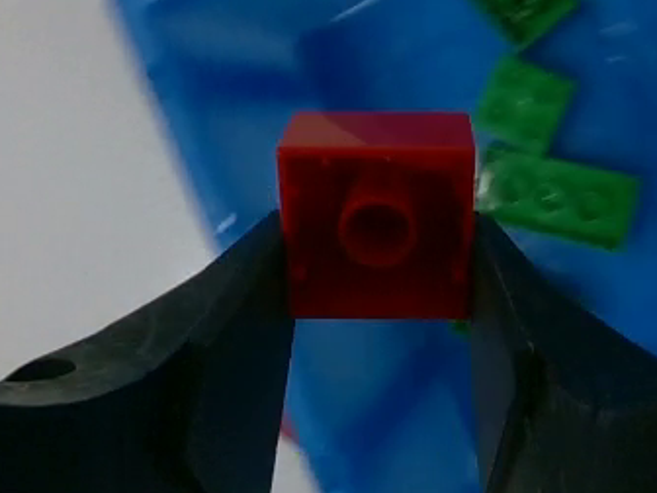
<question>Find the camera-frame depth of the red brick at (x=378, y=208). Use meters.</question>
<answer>Roughly 0.131 meters.</answer>
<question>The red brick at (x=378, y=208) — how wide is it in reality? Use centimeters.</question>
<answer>Roughly 3.3 centimeters.</answer>
